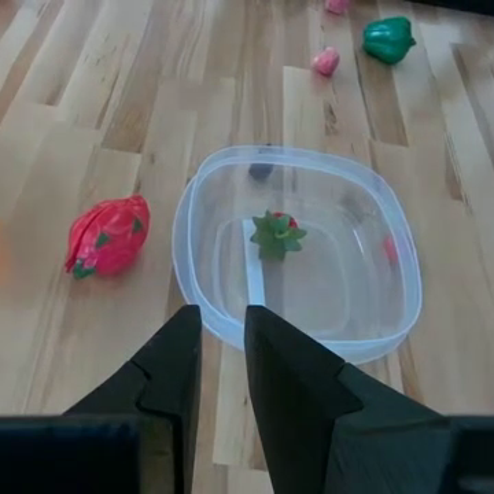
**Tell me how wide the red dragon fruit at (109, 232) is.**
5.4cm

